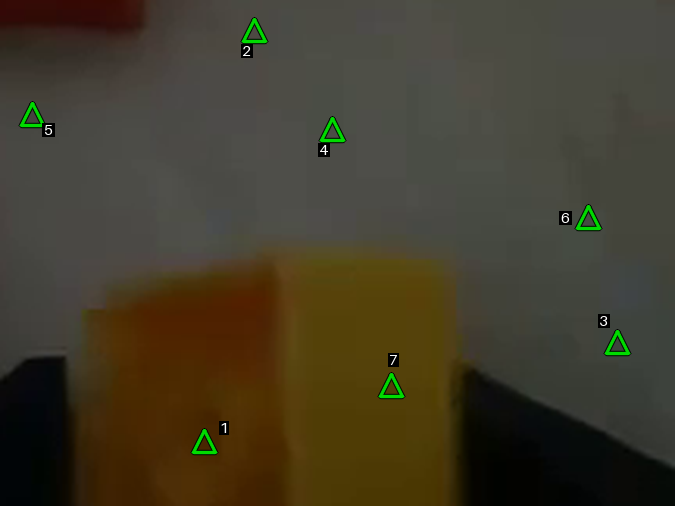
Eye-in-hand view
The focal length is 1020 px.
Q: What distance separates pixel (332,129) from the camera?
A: I'd estimate 0.120 m.
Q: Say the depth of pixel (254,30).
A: About 0.121 m.
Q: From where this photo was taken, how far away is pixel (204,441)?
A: Close to 0.090 m.
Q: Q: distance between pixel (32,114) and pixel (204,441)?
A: Somewhere around 0.051 m.
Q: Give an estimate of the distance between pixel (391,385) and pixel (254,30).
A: That's roughly 0.050 m.
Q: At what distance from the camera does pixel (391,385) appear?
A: Maybe 0.092 m.
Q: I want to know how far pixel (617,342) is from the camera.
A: Close to 0.119 m.
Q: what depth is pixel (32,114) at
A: I'd say 0.119 m.
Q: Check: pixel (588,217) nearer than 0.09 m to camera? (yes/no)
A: No.
